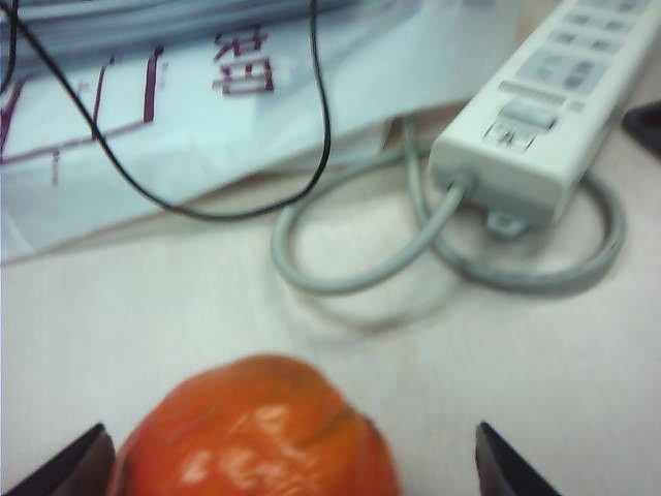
**Question:** Estimate depth: the orange fruit located at (257, 428). Answer in inches.
**Answer:** The camera sees the orange fruit located at (257, 428) at a depth of 3.1 inches.

**Question:** Operator question: how far should I jog the arm left/right and up/down to center on the orange fruit located at (257, 428)? Answer in inches.
**Answer:** To line the gripper up with the orange fruit located at (257, 428), it should move 0.2 inches to the left and 0.6 inches up.

